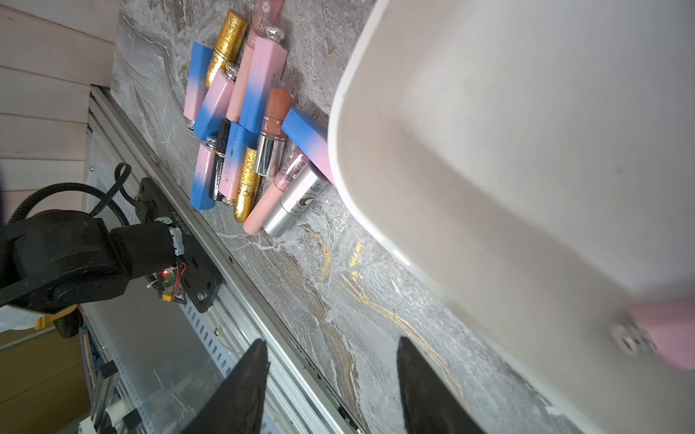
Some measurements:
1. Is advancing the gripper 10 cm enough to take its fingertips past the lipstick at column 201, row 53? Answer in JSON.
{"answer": false}
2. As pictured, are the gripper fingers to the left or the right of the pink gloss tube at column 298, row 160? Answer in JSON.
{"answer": "right"}
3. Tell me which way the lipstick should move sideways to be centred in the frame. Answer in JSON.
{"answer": "right"}
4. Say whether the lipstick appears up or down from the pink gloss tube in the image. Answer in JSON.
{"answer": "up"}
